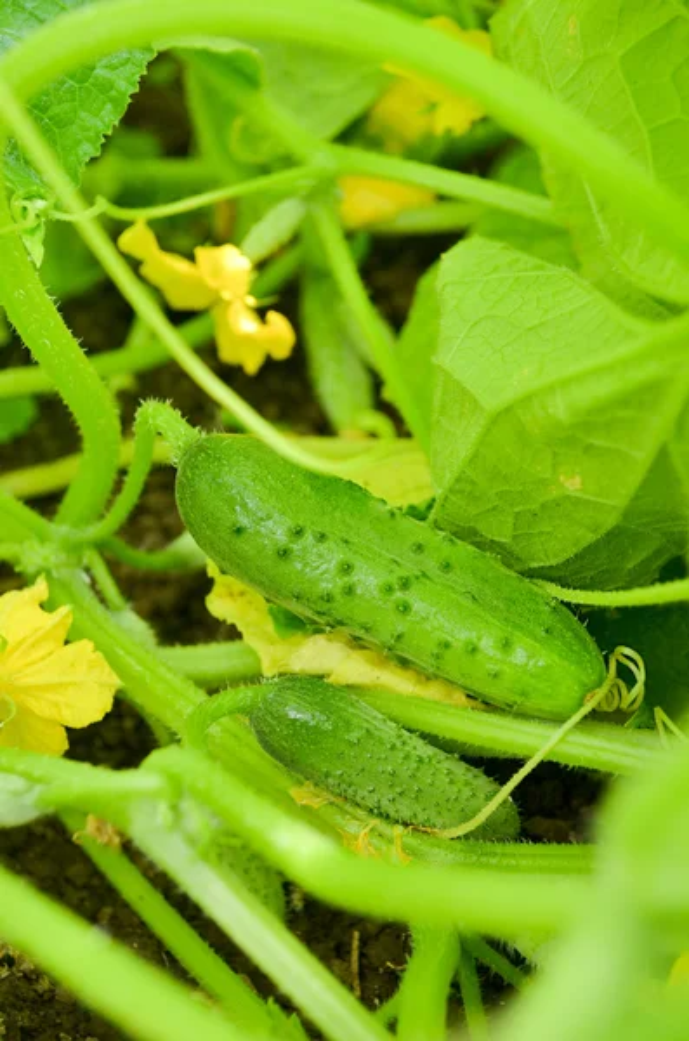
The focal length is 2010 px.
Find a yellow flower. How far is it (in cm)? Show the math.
Position in the image: (216, 294)
Edges: (127, 228), (288, 356)
Size in pixels = sqrt((288 - 127)**2 + (356 - 228)**2) = 206 px
Physical size ~ 4.9 cm
Distance from the camera = focal length * physical size / size in pixels = 2010 * 4.9 / 206 = 47.8 cm
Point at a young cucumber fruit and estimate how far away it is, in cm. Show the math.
Position in the image: (382, 576)
Edges: (177, 472), (594, 687)
Size in pixels = sqrt((594 - 177)**2 + (687 - 472)**2) = 469 px
Physical size ~ 9.8 cm
Distance from the camera = focal length * physical size / size in pixels = 2010 * 9.8 / 469 = 42.0 cm
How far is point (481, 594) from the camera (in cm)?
41.9
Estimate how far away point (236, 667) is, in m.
0.456
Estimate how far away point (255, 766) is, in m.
0.430
